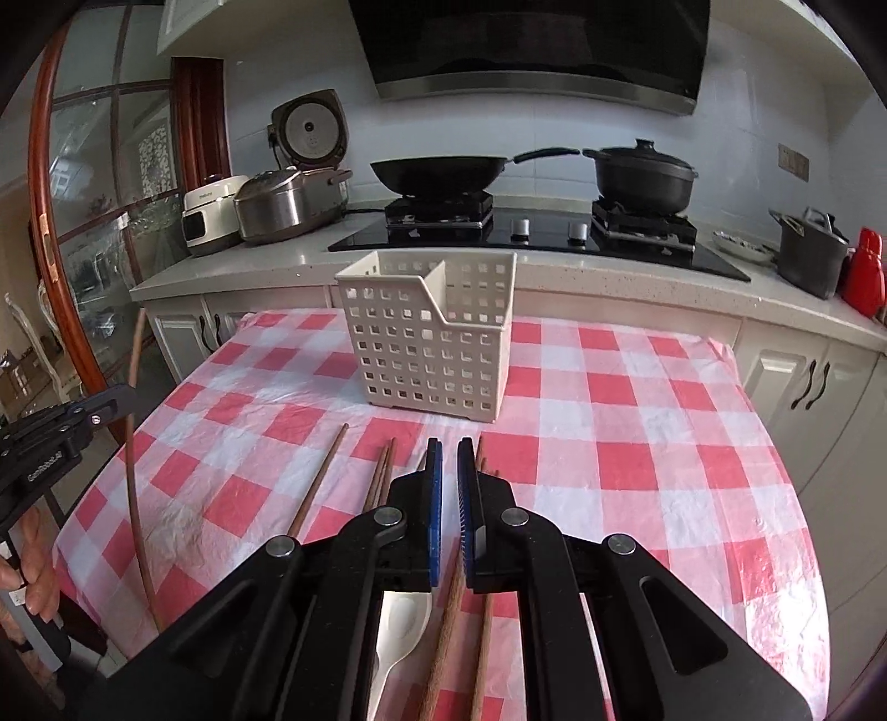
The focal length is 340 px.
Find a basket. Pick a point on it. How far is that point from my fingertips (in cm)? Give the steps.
Where the fingertips would meet: pixel (448, 461), depth: about 12.9 cm
Basket: pixel (429, 316), depth: about 28.4 cm
Ahead = object depth - fingertip depth = 28.4 - 12.9 = 15.5 cm
Right of the fingertips: about -1.4 cm
Down from the fingertips: about -7.8 cm
Straight-line distance = sqrt(ahead^2 + right^2 + down^2) = sqrt(15.5^2 + (-1.4)^2 + (-7.8)^2) = 17.4 cm
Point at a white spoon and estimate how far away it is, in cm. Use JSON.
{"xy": [404, 617], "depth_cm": 17.9}
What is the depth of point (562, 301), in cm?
48.4
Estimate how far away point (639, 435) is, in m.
0.297
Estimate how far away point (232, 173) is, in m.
1.037
